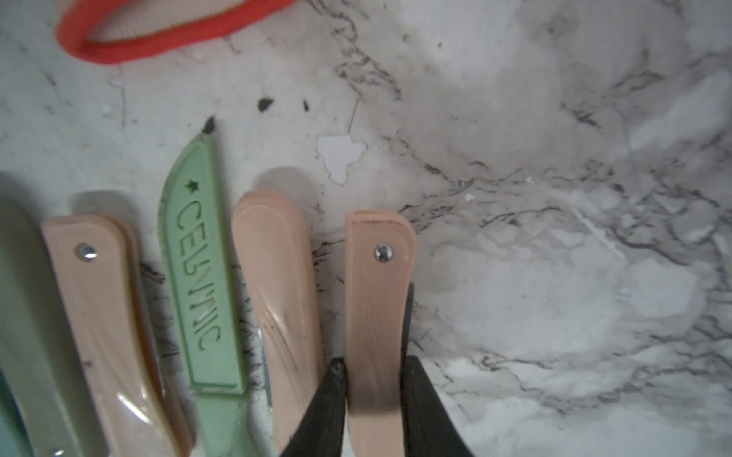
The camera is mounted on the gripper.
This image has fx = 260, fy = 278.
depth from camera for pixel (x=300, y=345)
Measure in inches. ~3.4in.
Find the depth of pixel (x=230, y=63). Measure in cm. ~7.6cm.
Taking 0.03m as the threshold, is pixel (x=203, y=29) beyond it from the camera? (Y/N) Y.
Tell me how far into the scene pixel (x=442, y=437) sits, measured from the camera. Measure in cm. ~6.1cm.
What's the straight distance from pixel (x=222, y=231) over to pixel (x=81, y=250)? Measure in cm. ~4.0cm.
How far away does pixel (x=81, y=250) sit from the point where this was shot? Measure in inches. ~3.1in.
